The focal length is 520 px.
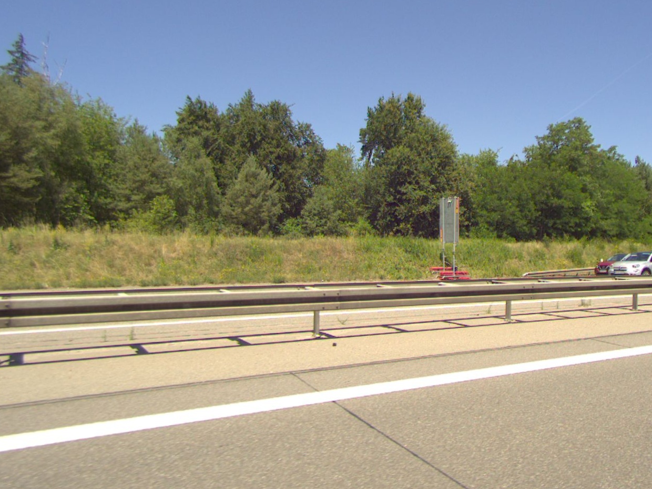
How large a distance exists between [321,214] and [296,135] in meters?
15.8

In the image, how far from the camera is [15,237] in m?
25.2

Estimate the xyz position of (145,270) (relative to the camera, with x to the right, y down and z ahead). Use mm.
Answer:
(-8465, 1167, 25597)

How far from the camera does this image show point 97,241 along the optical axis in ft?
87.2

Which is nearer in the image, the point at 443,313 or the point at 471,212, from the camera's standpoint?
the point at 443,313

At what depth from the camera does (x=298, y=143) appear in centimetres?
6488

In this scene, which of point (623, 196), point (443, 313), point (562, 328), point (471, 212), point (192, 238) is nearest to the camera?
point (562, 328)

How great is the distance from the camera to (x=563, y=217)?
48407 mm

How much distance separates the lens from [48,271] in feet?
78.4

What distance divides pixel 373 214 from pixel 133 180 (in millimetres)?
23011

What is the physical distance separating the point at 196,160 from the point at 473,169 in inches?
1072

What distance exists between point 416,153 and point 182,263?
3073 cm

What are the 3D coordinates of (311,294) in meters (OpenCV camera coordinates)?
(-0.20, 0.69, 7.53)

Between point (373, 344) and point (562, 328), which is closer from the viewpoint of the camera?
point (373, 344)

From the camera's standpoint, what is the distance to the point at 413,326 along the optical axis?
8.40m

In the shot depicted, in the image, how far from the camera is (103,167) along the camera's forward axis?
48.0 metres

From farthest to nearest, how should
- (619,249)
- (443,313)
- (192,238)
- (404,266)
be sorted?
(619,249), (404,266), (192,238), (443,313)

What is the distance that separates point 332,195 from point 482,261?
82.6ft

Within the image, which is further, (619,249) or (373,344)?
(619,249)

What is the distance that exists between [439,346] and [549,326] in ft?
8.46

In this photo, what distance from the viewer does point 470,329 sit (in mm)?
7967

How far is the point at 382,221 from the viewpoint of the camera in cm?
5270

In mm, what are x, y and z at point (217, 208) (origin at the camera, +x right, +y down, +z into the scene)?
(-10304, -3319, 51173)
